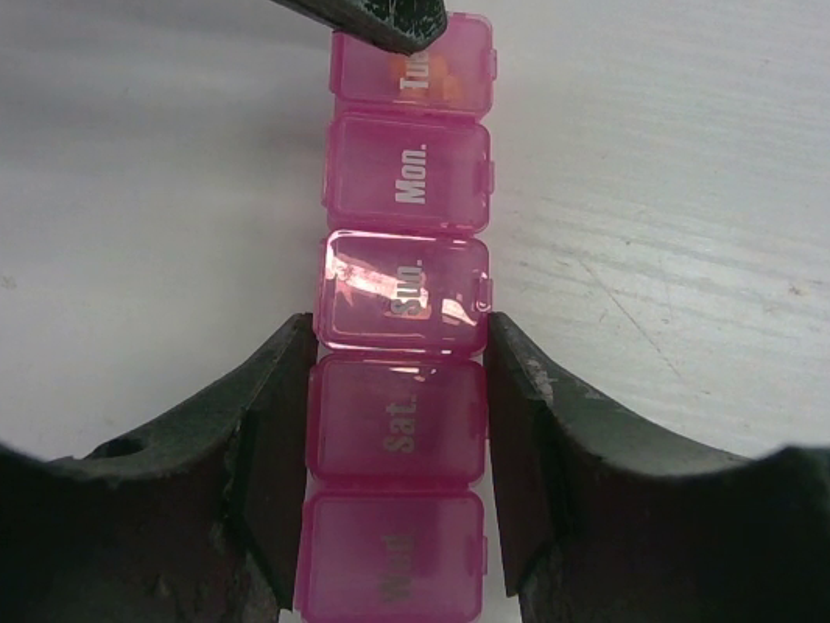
Question: What's the minimum gripper opening that fits around the pill box seen at (394, 292)? Measure in millimetres. Answer in JSON.
Answer: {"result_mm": 25}

Question: length the pill box seen at (394, 292) please
Measure in millimetres. Answer in JSON.
Answer: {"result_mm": 39}

Question: Let me check the distance from the magenta-pink plastic pill-box strip seen at (394, 544) to the pill box seen at (394, 292). Measure in millimetres. Answer in JSON.
Answer: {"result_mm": 53}

